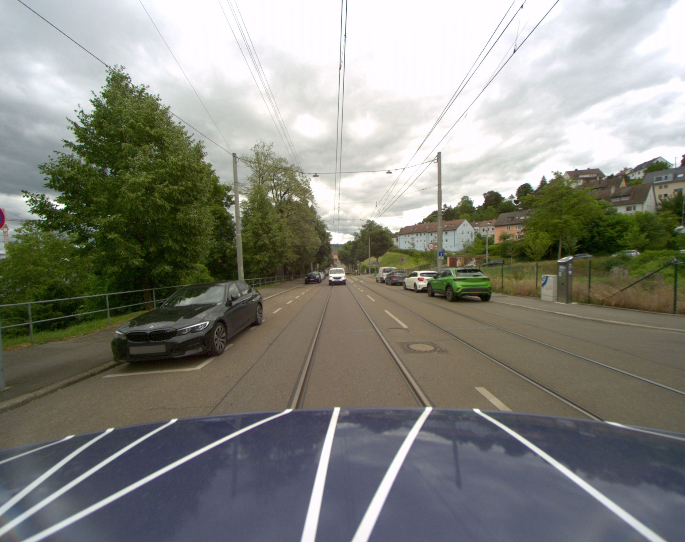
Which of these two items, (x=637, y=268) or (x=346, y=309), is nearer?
(x=346, y=309)

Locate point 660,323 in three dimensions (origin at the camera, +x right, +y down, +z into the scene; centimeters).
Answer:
(838, 138, 733)

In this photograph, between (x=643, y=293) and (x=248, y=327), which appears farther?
(x=643, y=293)

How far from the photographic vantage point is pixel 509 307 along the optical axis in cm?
1097

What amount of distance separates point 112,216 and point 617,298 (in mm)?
16778

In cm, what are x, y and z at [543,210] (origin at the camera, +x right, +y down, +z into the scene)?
(3194, -956, 4397)

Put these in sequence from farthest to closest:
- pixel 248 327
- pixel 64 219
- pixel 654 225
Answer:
pixel 654 225 > pixel 64 219 > pixel 248 327

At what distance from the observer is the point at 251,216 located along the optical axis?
2516 cm

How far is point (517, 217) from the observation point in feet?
263

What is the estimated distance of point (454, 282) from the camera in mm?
11872

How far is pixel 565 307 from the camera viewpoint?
10.3 m

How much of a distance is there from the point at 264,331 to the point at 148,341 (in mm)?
3457

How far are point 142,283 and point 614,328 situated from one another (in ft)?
50.5

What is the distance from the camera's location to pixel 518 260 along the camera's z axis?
62012 millimetres

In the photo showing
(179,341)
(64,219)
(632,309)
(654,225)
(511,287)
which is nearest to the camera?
(179,341)

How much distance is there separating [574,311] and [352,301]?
8838 millimetres

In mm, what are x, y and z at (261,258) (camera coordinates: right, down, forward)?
(-7302, -1105, 24269)

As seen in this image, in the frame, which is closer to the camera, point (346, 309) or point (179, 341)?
point (179, 341)

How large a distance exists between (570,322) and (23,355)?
13683mm

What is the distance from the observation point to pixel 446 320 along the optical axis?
8715 mm

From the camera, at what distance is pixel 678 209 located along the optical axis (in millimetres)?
64161

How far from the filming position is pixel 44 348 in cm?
614

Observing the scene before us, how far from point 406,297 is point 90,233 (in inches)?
563
